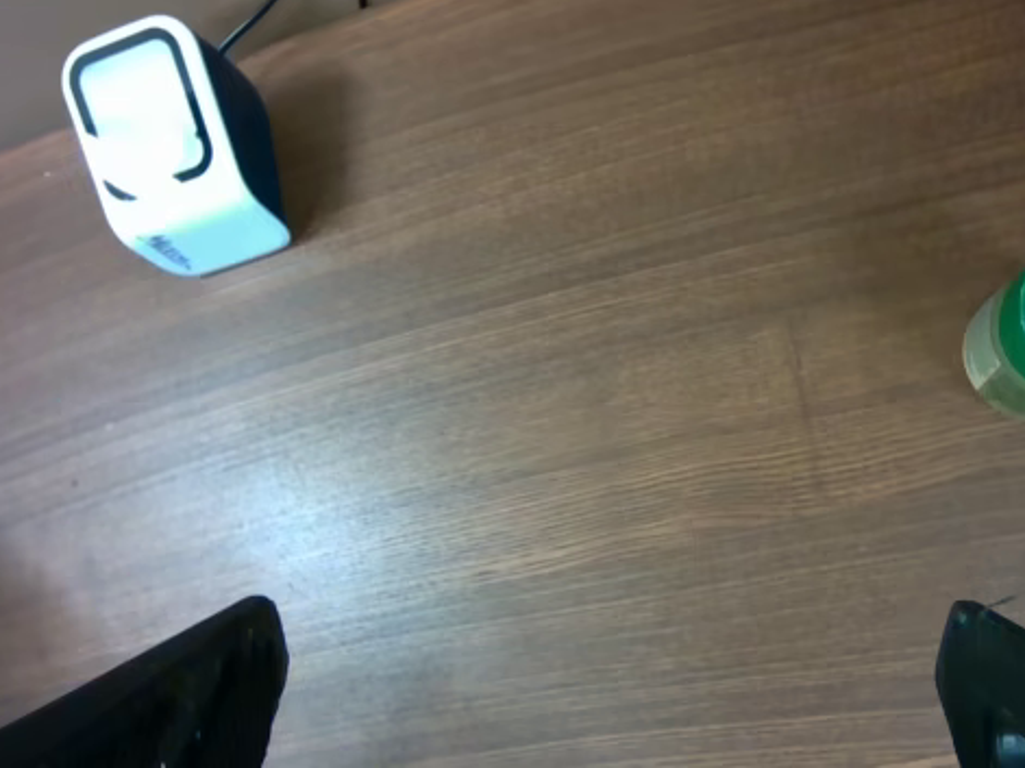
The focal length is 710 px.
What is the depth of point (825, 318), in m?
0.37
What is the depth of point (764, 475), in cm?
36.2
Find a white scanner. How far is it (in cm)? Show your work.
Pixel: (170, 122)
Opposite edges: (93, 175), (265, 115)
Span in pixels = sqrt((265 - 93)**2 + (175 - 115)**2) = 182 px
Actual span ~ 10.2 cm
Depth = focal length * actual span / span in pixels = 710 * 10.2 / 182 = 39.8 cm
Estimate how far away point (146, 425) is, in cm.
44.5
